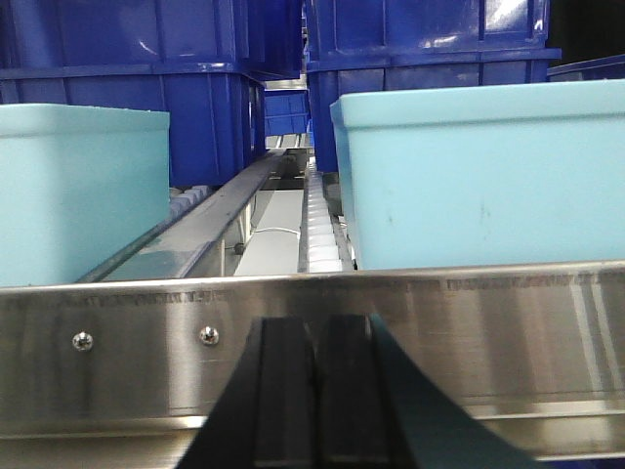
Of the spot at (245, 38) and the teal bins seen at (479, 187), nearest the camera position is the teal bins seen at (479, 187).
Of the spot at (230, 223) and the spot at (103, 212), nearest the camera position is the spot at (103, 212).
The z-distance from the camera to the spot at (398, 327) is 24.5 centimeters.
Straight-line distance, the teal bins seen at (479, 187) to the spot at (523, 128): 4.0 centimeters.
